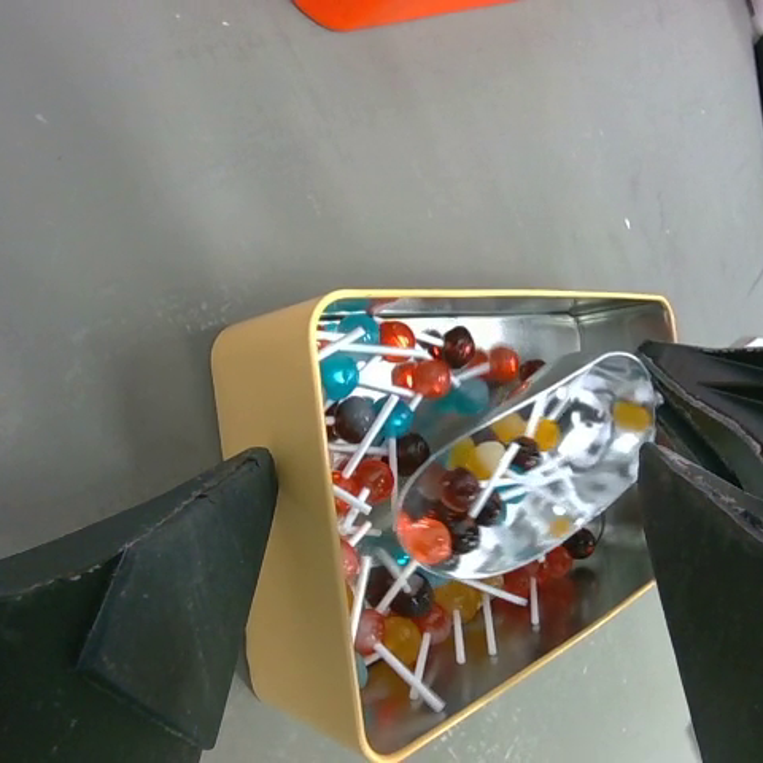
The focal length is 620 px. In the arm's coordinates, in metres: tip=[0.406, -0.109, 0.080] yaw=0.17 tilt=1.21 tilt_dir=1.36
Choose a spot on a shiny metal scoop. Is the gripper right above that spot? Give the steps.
Shiny metal scoop: pixel (553, 499)
Going straight down, the gripper lands at: (350, 468)
Gap right in the image ≈ 0.067 m
Gap up in the image ≈ -0.010 m
Image right, in the arm's axes = (cos(yaw), sin(yaw)) = (cos(0.17), sin(0.17)) = (0.986, 0.169)
Image up, in the arm's axes = (-sin(yaw), cos(yaw)) = (-0.169, 0.986)
Move = gap right × image right + gap up × image up = 0.067 × (0.986, 0.169) + (-0.010) × (-0.169, 0.986) = (0.068, 0.001) m
New position = tip + move = (0.406, -0.109) + (0.068, 0.001) = (0.474, -0.108) m
Length of the move = √(0.068² + 0.001²) = 0.068 m
Lined up (within 0.02 m)? 0.068 ≥ 0.02, so no
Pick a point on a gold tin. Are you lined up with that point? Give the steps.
Gold tin: pixel (267, 382)
Going straight down, the gripper lands at: (350, 468)
Gap right in the image ≈ -0.035 m
Gap up in the image ≈ 0.018 m
Image right, in the arm's axes = (cos(yaw), sin(yaw)) = (cos(0.17), sin(0.17)) = (0.986, 0.169)
Image up, in the arm's axes = (-sin(yaw), cos(yaw)) = (-0.169, 0.986)
Move = gap right × image right + gap up × image up = -0.035 × (0.986, 0.169) + 0.018 × (-0.169, 0.986) = (-0.038, 0.012) m
New position = tip + move = (0.406, -0.109) + (-0.038, 0.012) = (0.368, -0.097) m
Length of the move = √((-0.038)² + 0.012²) = 0.040 m
Lined up (within 0.02 m)? 0.040 ≥ 0.02, so no
